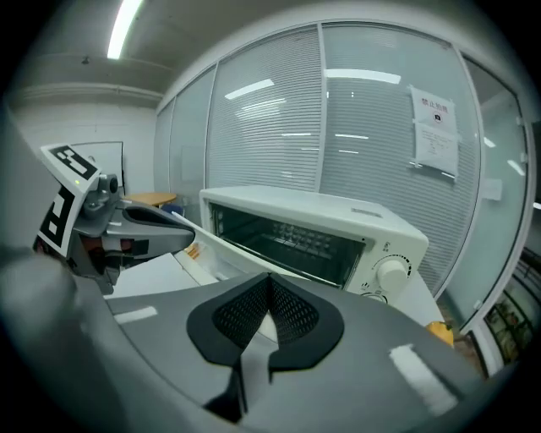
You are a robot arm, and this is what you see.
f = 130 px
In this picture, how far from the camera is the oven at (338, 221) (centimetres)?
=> Somewhere near 14.3 centimetres.
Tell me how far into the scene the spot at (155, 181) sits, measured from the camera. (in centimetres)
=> Close to 208.4 centimetres.
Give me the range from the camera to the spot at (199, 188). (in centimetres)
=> 128.5 centimetres, roughly.
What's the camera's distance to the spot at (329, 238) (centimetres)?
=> That's 39.0 centimetres.
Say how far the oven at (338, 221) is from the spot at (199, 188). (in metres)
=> Around 1.468 metres, point to point.
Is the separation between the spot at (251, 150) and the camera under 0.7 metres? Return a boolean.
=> False
